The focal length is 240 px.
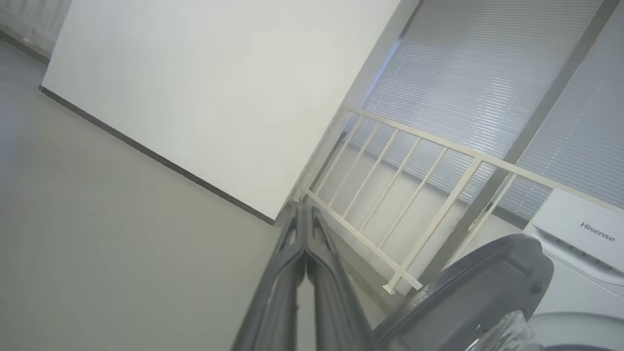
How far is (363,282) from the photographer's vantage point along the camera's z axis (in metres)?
1.250

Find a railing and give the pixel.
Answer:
(414,195)

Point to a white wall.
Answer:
(219, 98)
